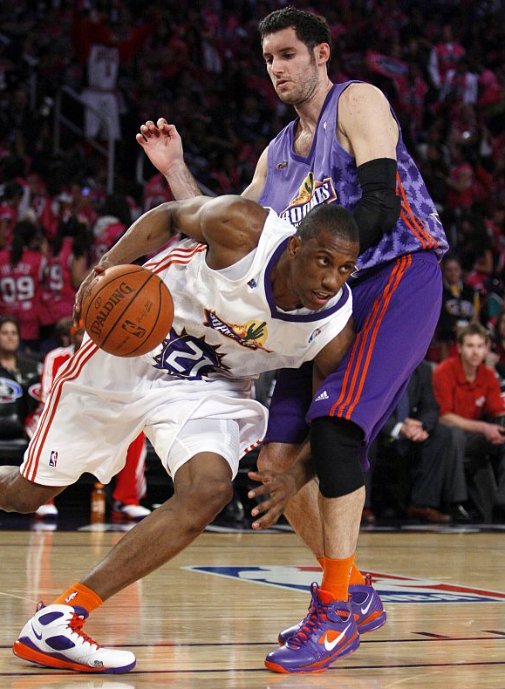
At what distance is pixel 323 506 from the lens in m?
6.44

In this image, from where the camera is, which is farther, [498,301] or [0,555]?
[498,301]

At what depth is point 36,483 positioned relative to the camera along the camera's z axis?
6824 mm

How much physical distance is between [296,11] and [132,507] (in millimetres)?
8049

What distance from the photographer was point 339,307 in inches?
254

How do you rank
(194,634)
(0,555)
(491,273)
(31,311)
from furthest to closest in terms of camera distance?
(491,273)
(31,311)
(0,555)
(194,634)

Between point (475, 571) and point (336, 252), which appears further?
point (475, 571)

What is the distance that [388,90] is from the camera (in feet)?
97.9

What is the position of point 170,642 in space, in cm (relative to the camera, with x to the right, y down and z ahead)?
(-26, 95, 679)

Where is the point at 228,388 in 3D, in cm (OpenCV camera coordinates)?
(-8, 14, 687)

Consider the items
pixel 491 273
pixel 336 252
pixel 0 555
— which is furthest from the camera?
pixel 491 273

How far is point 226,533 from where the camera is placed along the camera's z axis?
13938mm

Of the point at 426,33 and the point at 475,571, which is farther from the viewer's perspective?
the point at 426,33

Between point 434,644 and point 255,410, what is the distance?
95 cm

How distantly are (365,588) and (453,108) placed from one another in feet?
78.5

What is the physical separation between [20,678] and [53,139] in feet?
61.6

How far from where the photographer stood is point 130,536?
6102mm

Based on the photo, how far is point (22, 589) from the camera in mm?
8805

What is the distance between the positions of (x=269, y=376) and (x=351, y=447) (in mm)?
9533

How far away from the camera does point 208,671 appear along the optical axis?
5945 mm

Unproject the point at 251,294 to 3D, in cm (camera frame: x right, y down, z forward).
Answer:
(0, -15, 629)

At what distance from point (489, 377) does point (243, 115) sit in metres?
11.4

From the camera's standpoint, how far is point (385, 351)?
21.3 feet
